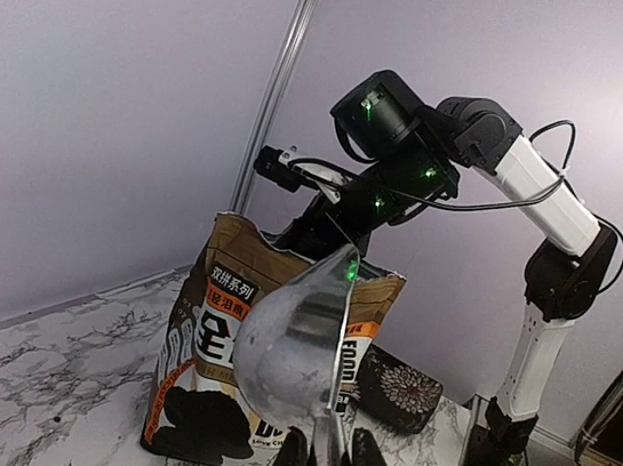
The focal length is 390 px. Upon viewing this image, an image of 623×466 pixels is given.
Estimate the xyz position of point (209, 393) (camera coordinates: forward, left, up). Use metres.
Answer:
(0.357, 0.104, -0.161)

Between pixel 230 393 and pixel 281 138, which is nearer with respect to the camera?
pixel 230 393

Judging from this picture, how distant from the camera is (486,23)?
2.162 feet

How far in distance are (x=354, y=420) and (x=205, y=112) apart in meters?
0.664

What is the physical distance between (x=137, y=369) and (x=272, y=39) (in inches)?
29.35

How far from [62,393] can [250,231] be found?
15.09 inches

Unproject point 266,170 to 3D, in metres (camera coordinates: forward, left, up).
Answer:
(0.390, 0.046, 0.064)

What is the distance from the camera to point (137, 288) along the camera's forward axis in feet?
2.442

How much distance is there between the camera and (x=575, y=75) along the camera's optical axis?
590 millimetres

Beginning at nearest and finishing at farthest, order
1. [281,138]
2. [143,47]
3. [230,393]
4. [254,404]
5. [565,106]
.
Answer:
1. [254,404]
2. [230,393]
3. [143,47]
4. [565,106]
5. [281,138]

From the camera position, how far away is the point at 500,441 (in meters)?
0.503

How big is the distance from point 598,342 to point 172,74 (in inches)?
39.33

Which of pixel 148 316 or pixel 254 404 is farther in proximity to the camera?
pixel 148 316

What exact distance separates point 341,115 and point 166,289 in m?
0.607

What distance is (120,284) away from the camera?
729mm

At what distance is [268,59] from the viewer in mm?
849

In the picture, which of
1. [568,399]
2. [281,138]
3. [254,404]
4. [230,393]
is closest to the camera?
[254,404]

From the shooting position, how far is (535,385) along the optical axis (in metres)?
0.470

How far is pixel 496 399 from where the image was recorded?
530mm

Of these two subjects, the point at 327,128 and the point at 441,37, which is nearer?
the point at 441,37

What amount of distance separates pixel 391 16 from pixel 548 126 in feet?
1.341

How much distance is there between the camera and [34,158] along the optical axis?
483mm

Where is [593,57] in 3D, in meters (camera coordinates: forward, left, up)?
(0.565, -0.550, 0.353)
